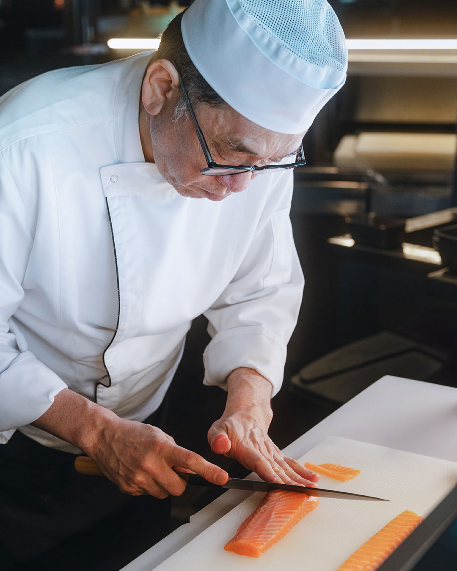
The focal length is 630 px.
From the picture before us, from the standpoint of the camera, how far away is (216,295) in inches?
55.5

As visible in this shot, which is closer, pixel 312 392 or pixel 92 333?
pixel 92 333

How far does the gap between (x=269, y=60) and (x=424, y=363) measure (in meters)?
2.15

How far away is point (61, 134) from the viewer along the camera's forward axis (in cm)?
114

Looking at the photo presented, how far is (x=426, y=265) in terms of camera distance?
2.28 m

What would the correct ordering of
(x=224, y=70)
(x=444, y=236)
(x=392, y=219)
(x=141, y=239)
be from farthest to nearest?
(x=392, y=219) → (x=444, y=236) → (x=141, y=239) → (x=224, y=70)

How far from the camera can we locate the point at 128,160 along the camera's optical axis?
1199mm

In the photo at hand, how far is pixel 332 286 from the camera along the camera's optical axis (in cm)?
352

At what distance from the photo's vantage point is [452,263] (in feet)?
7.14

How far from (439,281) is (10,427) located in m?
1.51

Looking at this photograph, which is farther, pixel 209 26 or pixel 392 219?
pixel 392 219

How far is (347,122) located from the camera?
150 inches

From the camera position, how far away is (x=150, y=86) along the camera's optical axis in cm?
108

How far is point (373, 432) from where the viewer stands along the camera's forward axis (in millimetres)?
1267

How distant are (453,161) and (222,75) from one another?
272 centimetres

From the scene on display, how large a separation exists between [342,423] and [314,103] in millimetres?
642

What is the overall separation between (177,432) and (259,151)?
52.2 inches

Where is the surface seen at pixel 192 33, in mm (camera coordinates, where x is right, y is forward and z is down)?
(-59, 1046, -417)

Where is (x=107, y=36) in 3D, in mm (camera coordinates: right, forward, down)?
(-729, 3812, -1506)

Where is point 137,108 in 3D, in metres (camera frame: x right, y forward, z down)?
(-0.17, 1.18, -0.33)

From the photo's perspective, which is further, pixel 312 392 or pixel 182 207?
pixel 312 392

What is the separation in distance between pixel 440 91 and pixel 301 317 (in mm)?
1544

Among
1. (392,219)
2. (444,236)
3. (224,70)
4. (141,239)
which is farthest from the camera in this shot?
(392,219)
